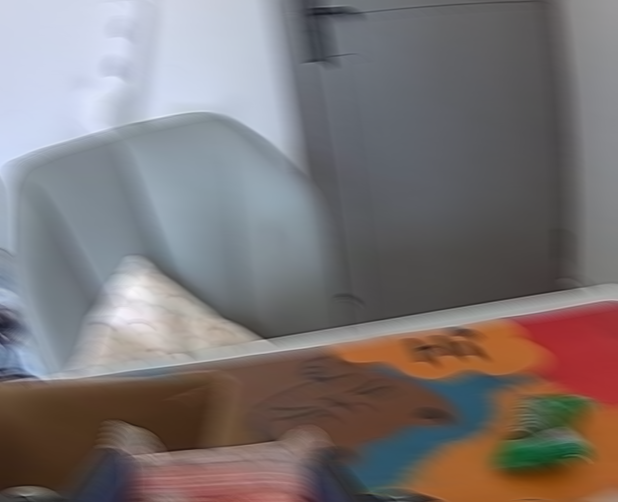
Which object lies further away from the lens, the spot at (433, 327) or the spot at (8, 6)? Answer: the spot at (8, 6)
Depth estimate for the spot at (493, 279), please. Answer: approximately 2.034 meters
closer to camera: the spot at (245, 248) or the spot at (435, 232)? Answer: the spot at (245, 248)
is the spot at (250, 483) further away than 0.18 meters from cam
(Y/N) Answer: N
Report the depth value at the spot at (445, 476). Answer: approximately 0.339 meters
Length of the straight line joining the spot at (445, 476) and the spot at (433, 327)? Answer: approximately 0.189 meters
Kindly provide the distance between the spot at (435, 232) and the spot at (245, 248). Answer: approximately 1.139 meters
